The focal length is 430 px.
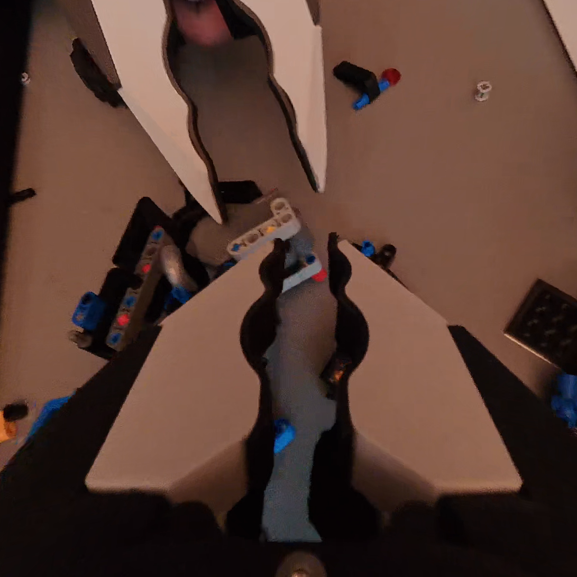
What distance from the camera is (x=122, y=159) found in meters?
0.263

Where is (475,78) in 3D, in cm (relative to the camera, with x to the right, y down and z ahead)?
(10.9, -12.2, 24.0)

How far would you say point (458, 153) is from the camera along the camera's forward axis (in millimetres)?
228

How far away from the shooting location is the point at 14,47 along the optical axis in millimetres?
293

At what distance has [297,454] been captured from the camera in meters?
0.198

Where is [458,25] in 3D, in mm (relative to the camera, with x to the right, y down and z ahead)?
(104, -160, 252)

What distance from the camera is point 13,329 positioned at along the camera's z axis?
0.791ft

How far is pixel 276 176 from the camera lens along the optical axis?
242 millimetres

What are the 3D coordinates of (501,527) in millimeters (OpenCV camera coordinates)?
(29, 33, 57)

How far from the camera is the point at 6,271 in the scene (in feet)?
0.830

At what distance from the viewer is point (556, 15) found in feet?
0.783

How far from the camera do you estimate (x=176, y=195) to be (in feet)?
0.819
